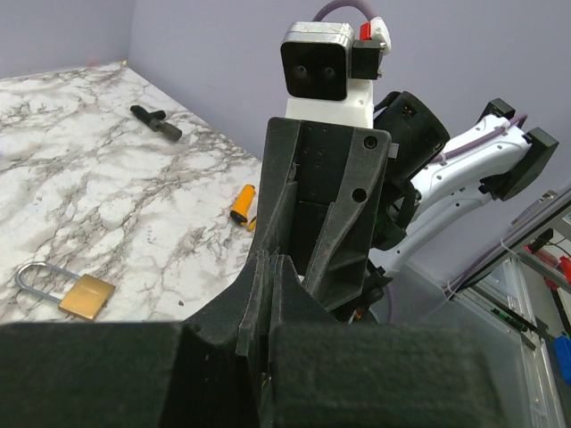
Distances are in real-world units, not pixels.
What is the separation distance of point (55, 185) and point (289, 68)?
1.713 ft

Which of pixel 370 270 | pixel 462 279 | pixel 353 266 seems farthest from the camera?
pixel 462 279

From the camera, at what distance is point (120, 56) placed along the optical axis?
0.923 meters

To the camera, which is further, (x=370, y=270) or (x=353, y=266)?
(x=370, y=270)

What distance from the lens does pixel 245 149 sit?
3.028ft

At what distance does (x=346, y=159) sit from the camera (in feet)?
0.703

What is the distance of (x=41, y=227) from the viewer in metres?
0.510

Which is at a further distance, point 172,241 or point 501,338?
point 501,338

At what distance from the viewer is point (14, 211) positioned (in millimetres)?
509

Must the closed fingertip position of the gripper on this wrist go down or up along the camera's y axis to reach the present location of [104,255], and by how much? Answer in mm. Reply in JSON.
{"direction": "down", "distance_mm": 37}

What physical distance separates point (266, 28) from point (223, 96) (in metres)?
0.198

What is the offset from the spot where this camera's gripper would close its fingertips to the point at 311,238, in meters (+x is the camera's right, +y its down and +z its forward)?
(0.022, -0.006, 0.079)

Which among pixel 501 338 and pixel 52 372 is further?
pixel 501 338

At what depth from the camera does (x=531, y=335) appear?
89.2cm

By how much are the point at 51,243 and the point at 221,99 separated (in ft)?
1.780

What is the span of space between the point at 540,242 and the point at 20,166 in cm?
151.2

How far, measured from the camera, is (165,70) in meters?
0.914

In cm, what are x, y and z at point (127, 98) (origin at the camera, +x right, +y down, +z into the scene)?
(-38.1, -28.3, 82.0)

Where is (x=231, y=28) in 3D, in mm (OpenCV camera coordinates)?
(-130, -433, 793)

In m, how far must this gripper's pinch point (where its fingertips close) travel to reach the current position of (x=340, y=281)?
0.077

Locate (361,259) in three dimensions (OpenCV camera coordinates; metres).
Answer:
(0.044, 0.025, 0.213)

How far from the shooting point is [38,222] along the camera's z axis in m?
0.514

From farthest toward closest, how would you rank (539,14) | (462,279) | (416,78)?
1. (462,279)
2. (416,78)
3. (539,14)

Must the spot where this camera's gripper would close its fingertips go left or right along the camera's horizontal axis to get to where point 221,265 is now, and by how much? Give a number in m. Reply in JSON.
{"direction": "left", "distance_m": 0.110}

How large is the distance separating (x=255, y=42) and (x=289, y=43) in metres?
0.655

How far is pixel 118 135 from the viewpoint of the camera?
71.9cm

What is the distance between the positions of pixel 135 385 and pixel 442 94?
0.776 meters
